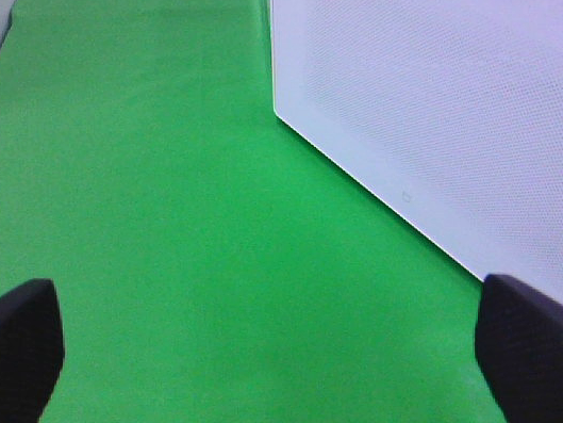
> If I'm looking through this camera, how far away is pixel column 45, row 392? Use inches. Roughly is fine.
roughly 4 inches
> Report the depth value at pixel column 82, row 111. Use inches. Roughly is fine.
roughly 22 inches
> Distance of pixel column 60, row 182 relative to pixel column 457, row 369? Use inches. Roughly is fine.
roughly 15 inches
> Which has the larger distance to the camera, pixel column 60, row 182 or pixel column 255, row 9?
pixel column 255, row 9
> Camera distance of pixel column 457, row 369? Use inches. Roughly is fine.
roughly 15 inches
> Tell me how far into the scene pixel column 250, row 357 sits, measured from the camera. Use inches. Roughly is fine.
roughly 15 inches
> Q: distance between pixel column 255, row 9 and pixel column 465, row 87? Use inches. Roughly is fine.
roughly 17 inches
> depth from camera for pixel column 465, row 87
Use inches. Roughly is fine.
roughly 13 inches
